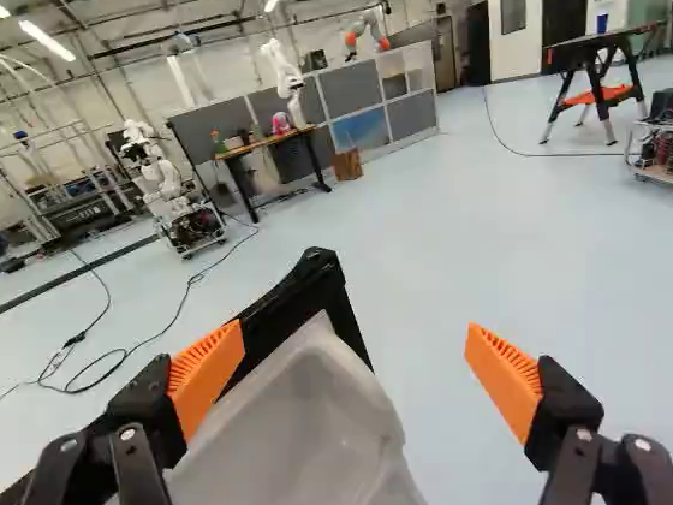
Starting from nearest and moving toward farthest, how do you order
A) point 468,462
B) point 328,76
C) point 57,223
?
point 468,462 → point 328,76 → point 57,223

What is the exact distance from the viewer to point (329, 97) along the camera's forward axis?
365.0cm

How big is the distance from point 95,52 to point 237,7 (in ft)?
10.052

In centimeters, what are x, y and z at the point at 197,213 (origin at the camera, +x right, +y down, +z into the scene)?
(-131.7, -36.1, 285.2)

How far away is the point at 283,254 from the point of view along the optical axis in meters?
2.317

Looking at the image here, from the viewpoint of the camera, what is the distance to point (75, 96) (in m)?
6.008

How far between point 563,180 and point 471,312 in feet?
5.146

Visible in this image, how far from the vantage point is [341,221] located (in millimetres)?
2533

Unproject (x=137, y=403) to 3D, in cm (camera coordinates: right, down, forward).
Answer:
(-7.6, 5.8, 11.1)

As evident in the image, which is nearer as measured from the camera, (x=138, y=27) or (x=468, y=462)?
(x=468, y=462)

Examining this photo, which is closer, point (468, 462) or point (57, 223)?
point (468, 462)

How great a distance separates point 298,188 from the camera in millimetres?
3801

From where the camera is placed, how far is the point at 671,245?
117.8 cm

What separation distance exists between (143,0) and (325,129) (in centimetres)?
567.5

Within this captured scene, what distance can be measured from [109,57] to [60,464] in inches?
332.19

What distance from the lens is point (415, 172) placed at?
123.97 inches

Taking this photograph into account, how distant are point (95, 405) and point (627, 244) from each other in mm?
2696

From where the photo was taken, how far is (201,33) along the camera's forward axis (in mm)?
6607

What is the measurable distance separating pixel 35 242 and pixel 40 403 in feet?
16.829

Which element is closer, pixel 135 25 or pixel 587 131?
pixel 587 131

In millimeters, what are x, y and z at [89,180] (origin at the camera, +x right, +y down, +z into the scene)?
(-4270, -1225, 5267)

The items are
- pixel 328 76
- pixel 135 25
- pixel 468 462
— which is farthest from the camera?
pixel 135 25

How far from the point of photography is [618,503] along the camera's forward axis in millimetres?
87
